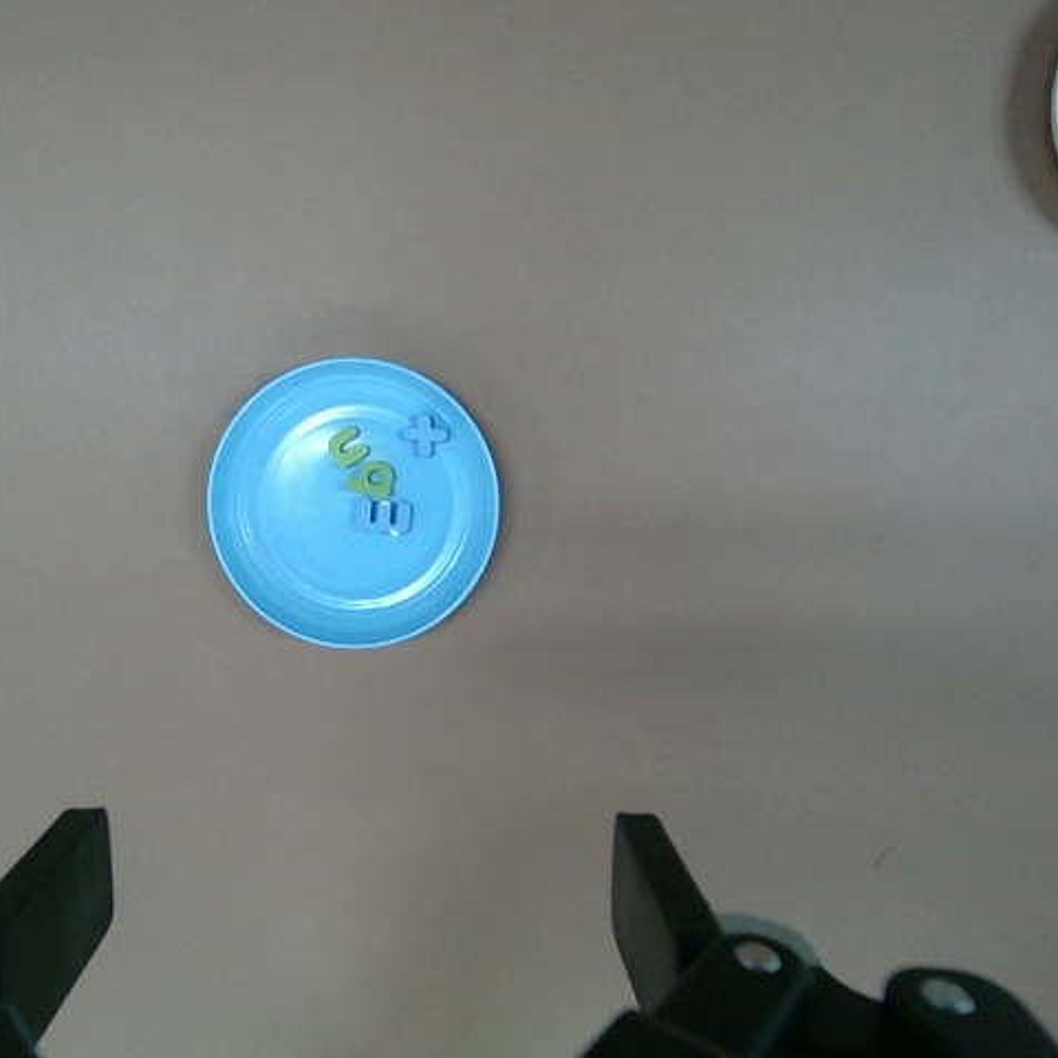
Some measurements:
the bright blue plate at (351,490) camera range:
0.602 meters
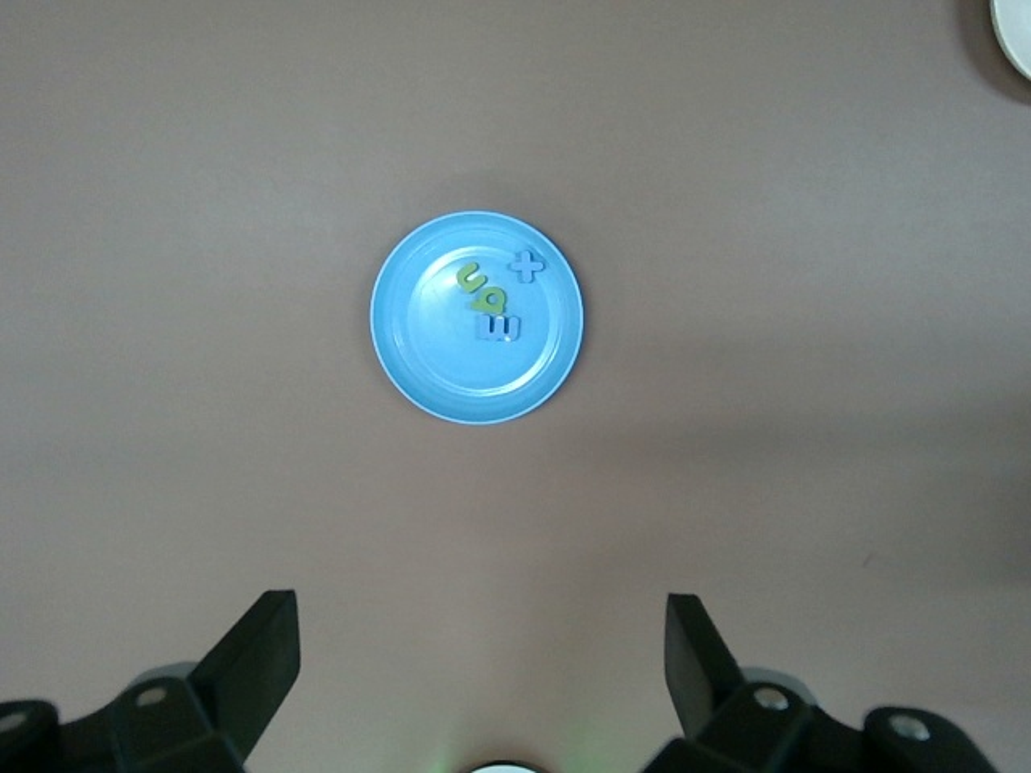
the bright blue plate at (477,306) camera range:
0.601 meters
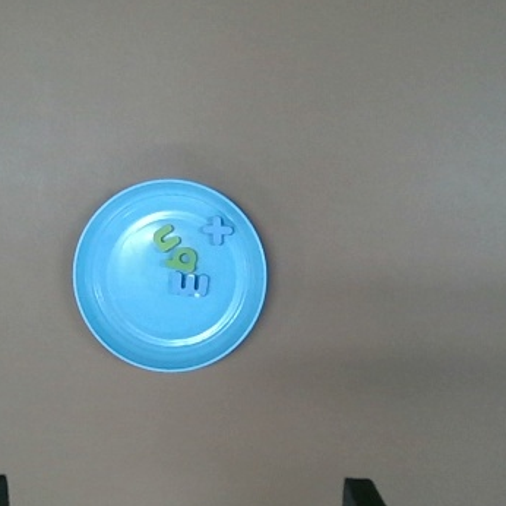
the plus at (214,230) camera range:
0.594 meters
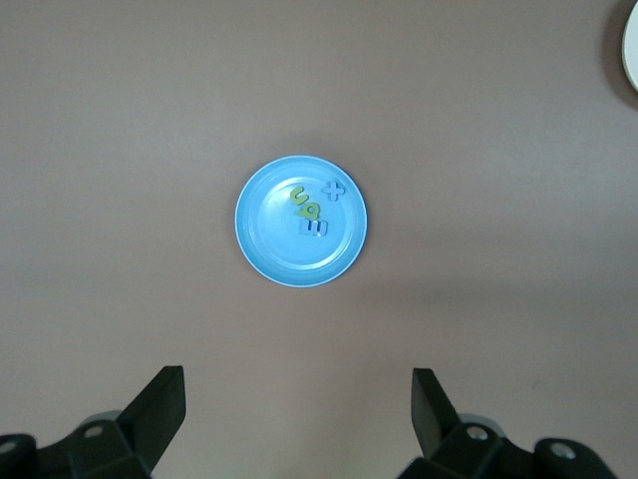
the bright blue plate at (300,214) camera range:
0.602 meters
